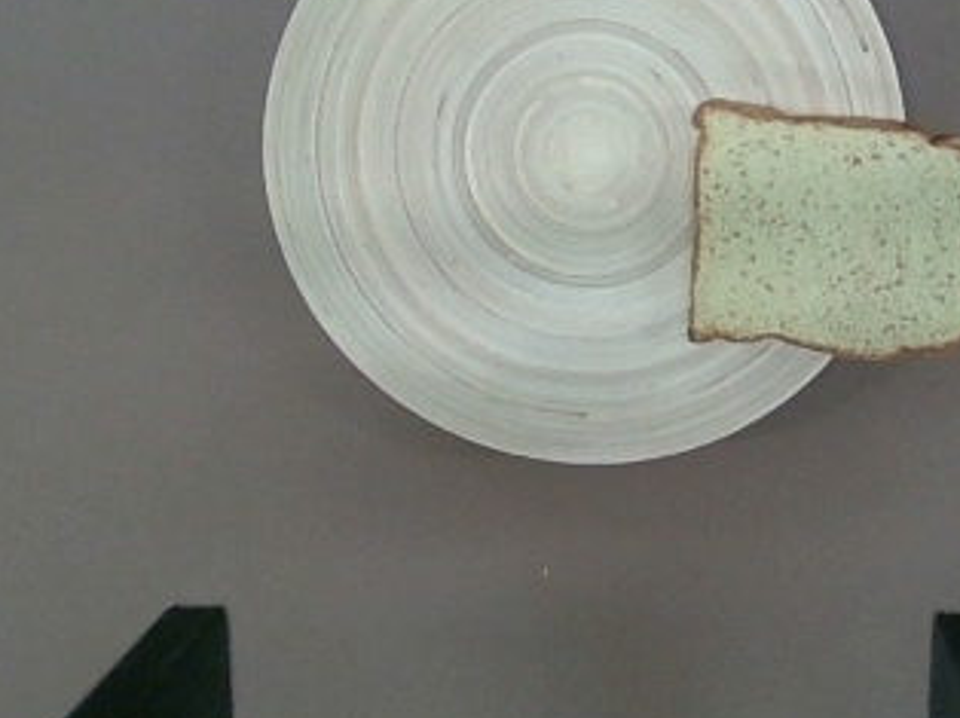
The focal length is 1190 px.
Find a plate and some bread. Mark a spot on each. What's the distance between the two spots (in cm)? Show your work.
Plate: at (505, 50), depth: about 56.1 cm
Bread: at (851, 233), depth: about 53.4 cm
Offset in the image plane: about 18.0 cm
Depth offset = 56.1 - 53.4 = 2.7 cm
Distance = sqrt(offset in the image plane^2 + depth offset^2) = sqrt(18.0^2 + 2.7^2) = 18.2 cm
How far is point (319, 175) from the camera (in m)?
0.56
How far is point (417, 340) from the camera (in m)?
0.58
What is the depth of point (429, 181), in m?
0.57
